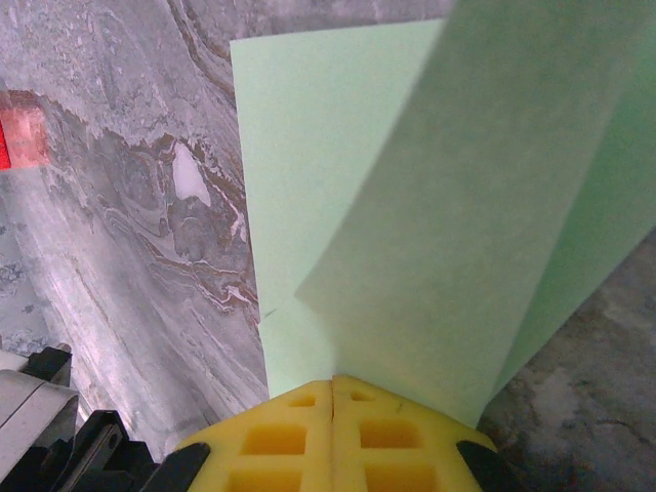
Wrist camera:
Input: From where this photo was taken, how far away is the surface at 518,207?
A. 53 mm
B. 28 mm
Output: A
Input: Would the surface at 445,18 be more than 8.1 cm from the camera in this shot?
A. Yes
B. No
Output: B
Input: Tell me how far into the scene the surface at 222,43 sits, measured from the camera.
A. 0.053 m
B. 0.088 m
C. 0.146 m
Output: B
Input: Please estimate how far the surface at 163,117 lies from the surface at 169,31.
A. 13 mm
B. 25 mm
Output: B
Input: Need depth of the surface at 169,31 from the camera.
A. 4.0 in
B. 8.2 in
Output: A
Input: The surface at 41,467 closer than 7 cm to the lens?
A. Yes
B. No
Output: B
